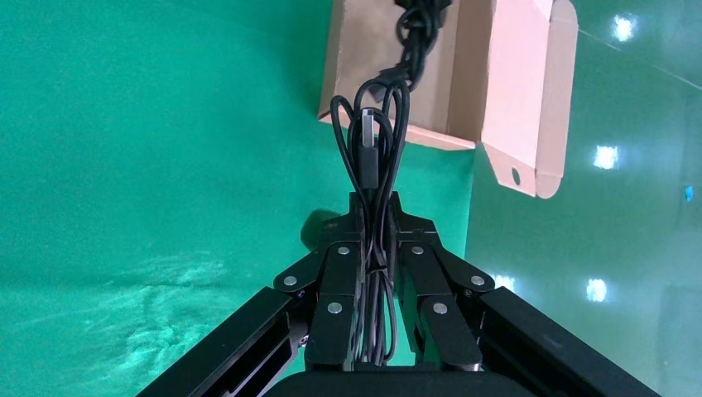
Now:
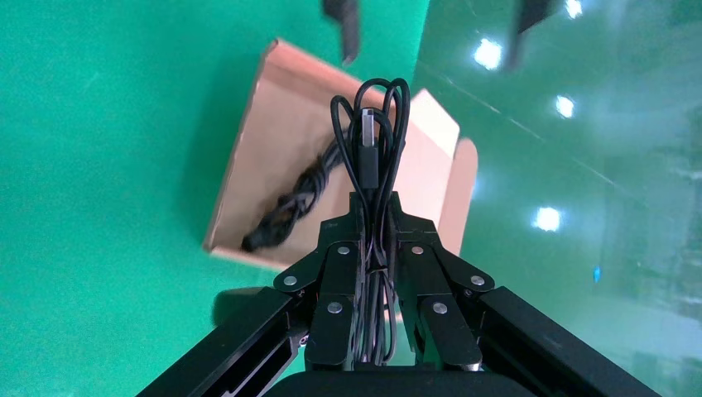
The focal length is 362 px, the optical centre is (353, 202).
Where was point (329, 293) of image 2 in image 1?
on the gripper
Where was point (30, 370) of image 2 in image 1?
[181, 227]
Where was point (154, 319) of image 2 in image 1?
[280, 186]
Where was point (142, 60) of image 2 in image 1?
out of view
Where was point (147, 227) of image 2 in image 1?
[264, 93]
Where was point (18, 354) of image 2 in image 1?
[170, 212]
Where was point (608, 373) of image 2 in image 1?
on the gripper
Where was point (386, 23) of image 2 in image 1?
out of view
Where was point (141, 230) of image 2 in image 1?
[259, 95]
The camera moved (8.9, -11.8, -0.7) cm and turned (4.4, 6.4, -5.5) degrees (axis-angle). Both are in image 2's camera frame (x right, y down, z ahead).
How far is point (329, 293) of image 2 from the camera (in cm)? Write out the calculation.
Match in image 1: it moves with the camera, so can't triangulate
Depth ≈ 9.4 cm
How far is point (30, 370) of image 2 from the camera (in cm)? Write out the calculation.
Match in image 1: (181, 227)
Lens distortion: small
Without the rotation = (181, 227) rotated by (-4.4, -6.4, 5.5) degrees = (124, 238)
Parallax in y = 238 − 370 = -132 px
Pixels from centre = 238 − 202 = 36 px
Depth = (focal length × move down − pixels from centre × move ahead) ÷ parallax = (362 × (-11.8) − 36 × (-0.7)) ÷ (-132) = (-4271.6 − (-25.2)) ÷ (-132) = -4246.4 ÷ (-132) = 32.2 cm
